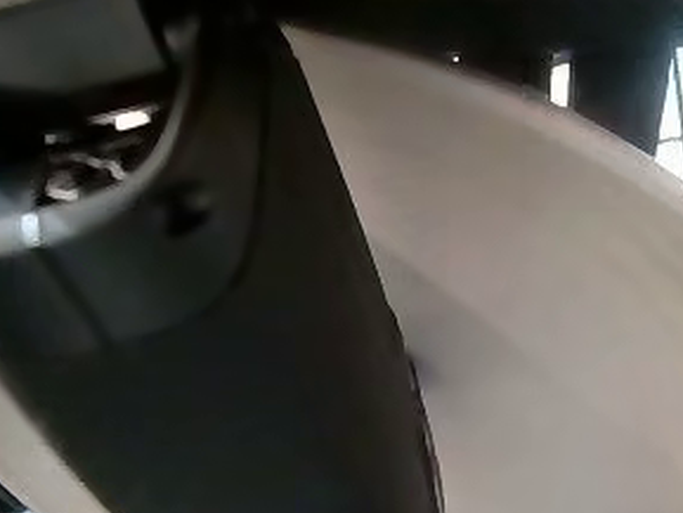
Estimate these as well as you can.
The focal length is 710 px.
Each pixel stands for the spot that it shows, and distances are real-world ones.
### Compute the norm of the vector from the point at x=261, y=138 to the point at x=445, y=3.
That's roughly 1.0 in.

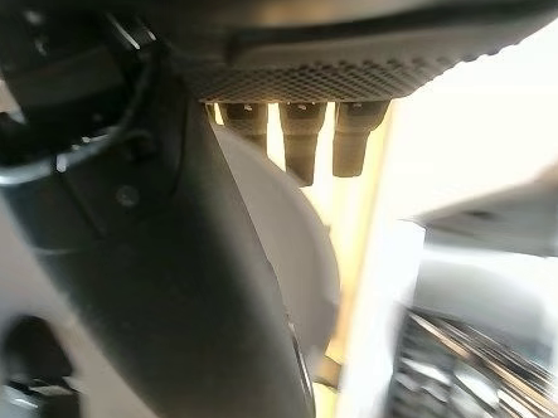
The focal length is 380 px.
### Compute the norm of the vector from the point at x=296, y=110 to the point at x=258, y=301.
That's roughly 3.1 in.

